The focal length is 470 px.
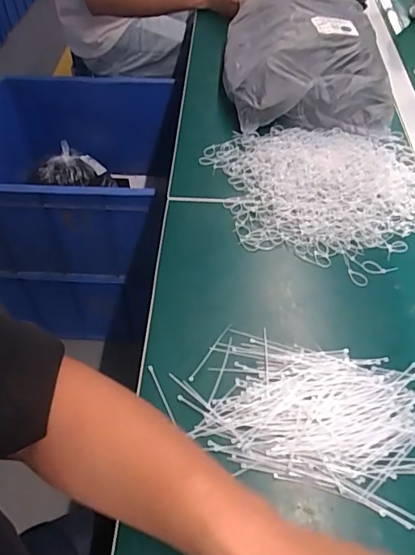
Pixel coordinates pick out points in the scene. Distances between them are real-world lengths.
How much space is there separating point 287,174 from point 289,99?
15.4 cm

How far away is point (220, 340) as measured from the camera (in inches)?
19.73

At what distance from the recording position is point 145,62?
1296mm

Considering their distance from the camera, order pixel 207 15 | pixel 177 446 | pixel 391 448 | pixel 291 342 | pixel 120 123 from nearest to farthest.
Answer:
pixel 177 446 < pixel 391 448 < pixel 291 342 < pixel 207 15 < pixel 120 123

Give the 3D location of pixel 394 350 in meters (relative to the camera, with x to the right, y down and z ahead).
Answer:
(0.188, 0.073, 0.494)

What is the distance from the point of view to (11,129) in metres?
1.222

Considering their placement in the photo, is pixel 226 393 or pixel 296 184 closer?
pixel 226 393

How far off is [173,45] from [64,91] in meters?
0.325

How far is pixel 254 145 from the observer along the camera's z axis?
70.2 cm

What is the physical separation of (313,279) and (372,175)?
0.191 meters

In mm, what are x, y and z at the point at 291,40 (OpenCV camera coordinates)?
(133, -380, 747)

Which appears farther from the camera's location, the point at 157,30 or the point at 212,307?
the point at 157,30

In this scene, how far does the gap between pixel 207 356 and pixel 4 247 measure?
73.3 cm

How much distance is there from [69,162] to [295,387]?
3.269 ft

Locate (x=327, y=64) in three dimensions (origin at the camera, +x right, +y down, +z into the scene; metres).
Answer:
(0.188, -0.337, 0.741)

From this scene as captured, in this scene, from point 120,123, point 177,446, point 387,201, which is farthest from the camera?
point 120,123

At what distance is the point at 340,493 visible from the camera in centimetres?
41.4

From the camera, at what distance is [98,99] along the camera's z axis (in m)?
1.196

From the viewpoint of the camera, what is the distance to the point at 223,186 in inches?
25.75

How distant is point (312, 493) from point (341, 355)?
0.137 metres

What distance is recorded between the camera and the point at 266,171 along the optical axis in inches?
25.77

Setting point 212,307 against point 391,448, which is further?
point 212,307

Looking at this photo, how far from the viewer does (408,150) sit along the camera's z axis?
2.292ft
